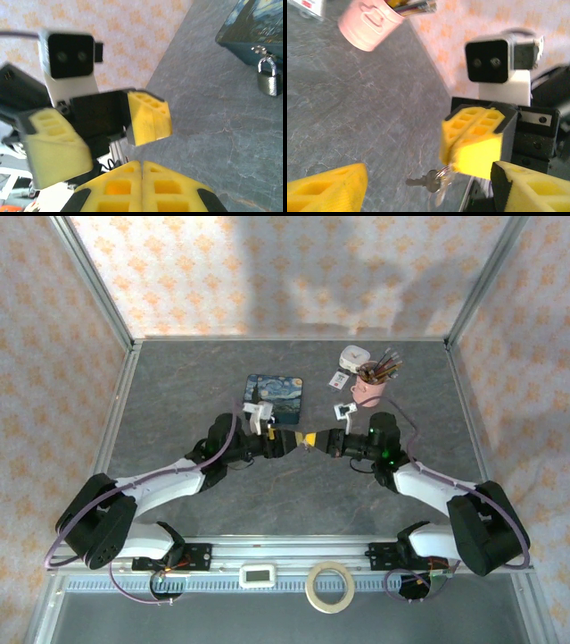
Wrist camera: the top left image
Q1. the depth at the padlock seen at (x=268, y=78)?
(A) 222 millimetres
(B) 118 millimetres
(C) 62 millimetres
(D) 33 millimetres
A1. A

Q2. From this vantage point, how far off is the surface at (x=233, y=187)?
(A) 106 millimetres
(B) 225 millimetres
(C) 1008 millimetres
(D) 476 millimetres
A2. B

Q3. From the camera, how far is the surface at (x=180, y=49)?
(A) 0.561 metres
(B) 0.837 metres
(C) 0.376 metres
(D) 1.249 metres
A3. A

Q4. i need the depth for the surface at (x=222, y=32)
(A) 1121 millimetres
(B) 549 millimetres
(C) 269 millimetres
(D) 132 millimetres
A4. C

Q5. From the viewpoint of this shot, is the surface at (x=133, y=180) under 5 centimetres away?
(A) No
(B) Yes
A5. A

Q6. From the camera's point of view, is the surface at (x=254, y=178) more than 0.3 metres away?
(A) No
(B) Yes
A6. A

